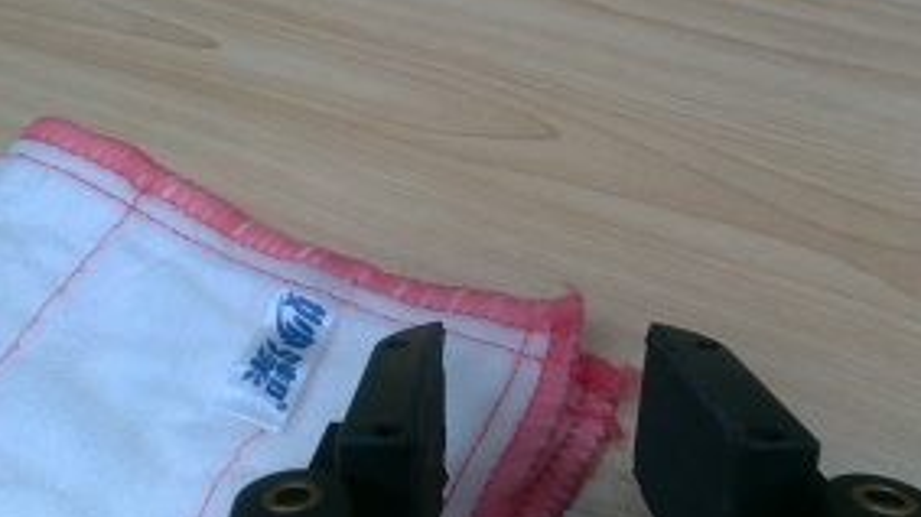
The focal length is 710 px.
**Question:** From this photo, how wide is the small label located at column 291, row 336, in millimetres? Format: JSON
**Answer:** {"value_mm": 12}

